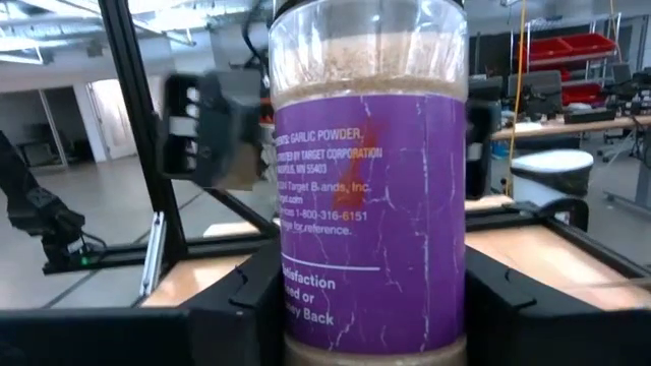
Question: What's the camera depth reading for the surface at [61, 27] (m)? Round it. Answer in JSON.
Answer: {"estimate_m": 4.4}

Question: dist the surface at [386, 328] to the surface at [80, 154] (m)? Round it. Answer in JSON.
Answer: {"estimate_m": 6.1}

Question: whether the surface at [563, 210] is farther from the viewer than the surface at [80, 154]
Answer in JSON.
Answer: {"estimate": false}

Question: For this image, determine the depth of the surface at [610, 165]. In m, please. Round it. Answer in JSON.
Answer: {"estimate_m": 3.3}

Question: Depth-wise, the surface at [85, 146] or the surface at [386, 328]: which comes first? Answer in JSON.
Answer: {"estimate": "surface at [386, 328]"}

